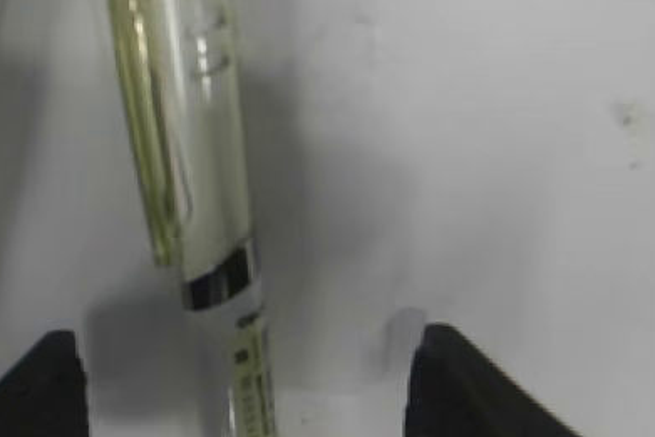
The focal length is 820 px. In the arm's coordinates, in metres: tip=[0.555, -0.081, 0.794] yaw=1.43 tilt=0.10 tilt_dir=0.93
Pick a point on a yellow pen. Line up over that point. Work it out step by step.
Yellow pen: pixel (215, 313)
Going straight down, the gripper lands at: (243, 351)
Offset right in the picture ≈ -0.005 m
Offset up in the picture ≈ 0.013 m
Picture right, in the arm's axes = (cos(yaw), sin(yaw)) = (cos(1.43), sin(1.43)) = (0.140, 0.990)
Picture up, in the arm's axes = (-sin(yaw), cos(yaw)) = (-0.990, 0.140)
Move = offset right · picture right + offset up · picture up = -0.005 · (0.140, 0.990) + 0.013 · (-0.990, 0.140) = (-0.014, -0.003) m
Goal = tip + move = (0.555, -0.081) + (-0.014, -0.003) = (0.541, -0.084) m
Length of the move = √((-0.014)² + (-0.003)²) = 0.014 m
Lined up to begin with (within 0.02 m)? 0.014 < 0.02, so yes
